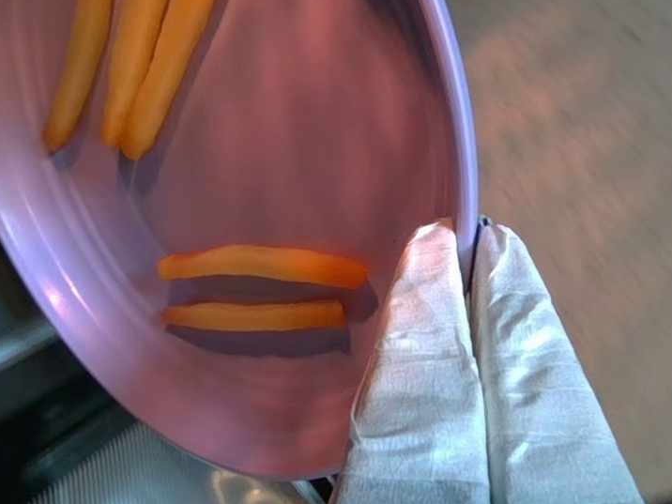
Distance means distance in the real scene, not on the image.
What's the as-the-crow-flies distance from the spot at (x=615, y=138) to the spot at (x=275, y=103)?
13.4 cm

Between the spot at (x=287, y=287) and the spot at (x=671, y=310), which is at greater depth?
the spot at (x=671, y=310)

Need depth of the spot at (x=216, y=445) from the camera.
18.8 cm

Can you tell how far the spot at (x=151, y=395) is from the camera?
20.5 cm

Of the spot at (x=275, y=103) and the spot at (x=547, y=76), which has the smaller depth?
the spot at (x=275, y=103)

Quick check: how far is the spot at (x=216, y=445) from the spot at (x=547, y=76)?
18.0 cm

